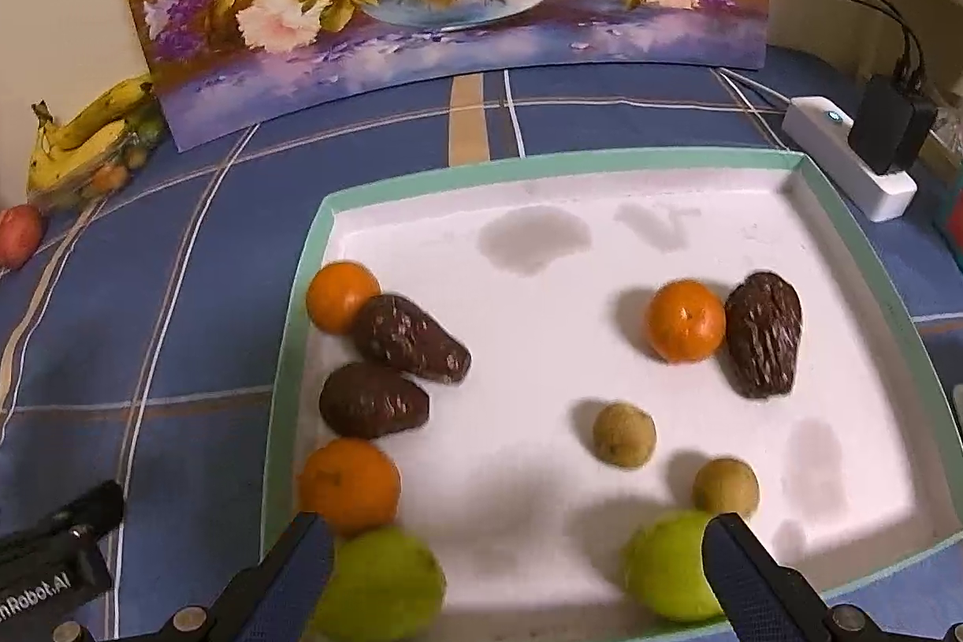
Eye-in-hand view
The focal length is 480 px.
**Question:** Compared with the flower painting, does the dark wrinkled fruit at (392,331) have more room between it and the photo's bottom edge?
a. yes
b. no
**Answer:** b. no

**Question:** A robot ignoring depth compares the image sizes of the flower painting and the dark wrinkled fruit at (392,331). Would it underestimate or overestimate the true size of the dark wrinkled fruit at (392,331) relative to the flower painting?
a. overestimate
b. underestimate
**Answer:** a. overestimate

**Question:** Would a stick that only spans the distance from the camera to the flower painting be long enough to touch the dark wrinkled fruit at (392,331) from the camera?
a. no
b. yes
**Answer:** b. yes

